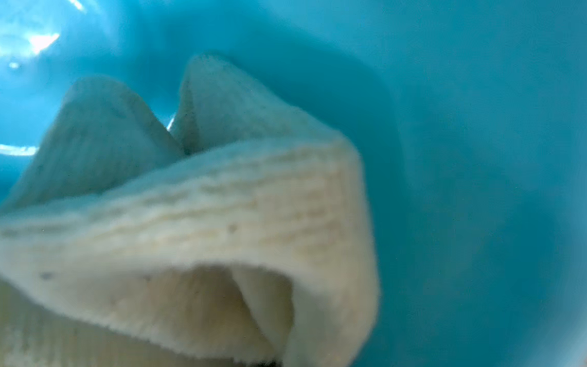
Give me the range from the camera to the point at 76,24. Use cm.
Approximately 9.6 centimetres.

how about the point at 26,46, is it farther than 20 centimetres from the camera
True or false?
False.

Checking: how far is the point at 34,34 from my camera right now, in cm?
Approximately 9.6 centimetres.

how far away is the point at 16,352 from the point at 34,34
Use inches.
Approximately 3.1 inches.

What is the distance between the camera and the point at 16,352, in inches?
Approximately 2.6 inches.

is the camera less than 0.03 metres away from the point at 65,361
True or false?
False.

